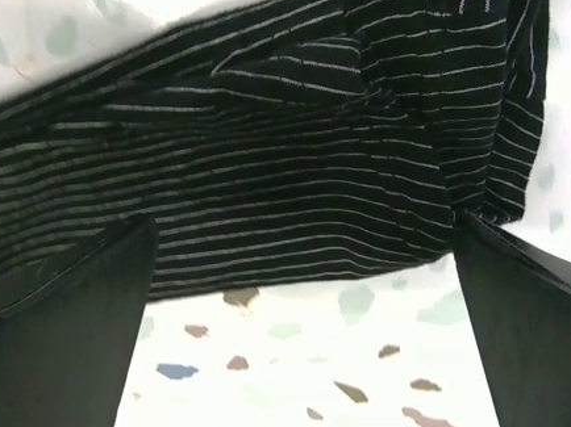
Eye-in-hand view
- Estimate the distance from the camera to the striped cloth located at <305, 134>.
(1) 155 mm
(2) 246 mm
(3) 62 mm
(4) 98 mm
- 1
- How far is the striped cloth located at <305, 134> displaced sideways from the gripper fingers?
- Right by 1 mm.
